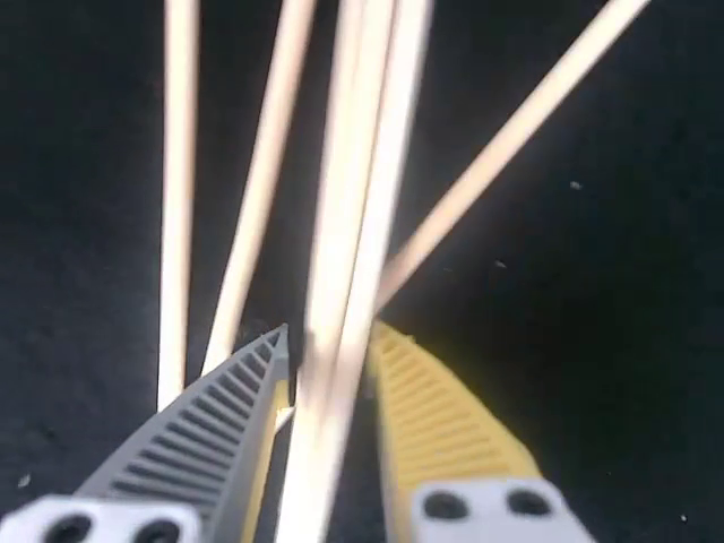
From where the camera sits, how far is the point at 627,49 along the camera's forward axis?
112 millimetres

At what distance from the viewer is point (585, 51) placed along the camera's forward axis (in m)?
0.112

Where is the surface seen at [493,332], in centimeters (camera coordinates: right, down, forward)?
(3.6, 1.7, 12.8)

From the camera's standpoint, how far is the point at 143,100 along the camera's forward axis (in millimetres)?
118

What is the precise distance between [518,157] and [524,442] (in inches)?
2.87

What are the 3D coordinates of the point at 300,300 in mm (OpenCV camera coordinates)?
(-12, 9, 128)

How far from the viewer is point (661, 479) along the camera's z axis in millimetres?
135

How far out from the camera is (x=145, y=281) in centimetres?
12.8

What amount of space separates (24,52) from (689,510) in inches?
7.91

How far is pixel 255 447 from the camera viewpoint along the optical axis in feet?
0.309

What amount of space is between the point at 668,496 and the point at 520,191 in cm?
9.2

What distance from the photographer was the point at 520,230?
122 millimetres

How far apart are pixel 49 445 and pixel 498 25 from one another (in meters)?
0.152

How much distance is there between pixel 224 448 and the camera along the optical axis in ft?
0.288

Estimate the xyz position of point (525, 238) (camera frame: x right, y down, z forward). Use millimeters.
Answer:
(42, -6, 122)

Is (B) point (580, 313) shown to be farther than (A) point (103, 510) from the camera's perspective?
Yes

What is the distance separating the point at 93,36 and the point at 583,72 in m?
0.108

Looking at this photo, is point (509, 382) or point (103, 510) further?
point (509, 382)

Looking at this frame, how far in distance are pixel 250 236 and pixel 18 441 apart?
0.086m

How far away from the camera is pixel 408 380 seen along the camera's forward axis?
0.105 metres
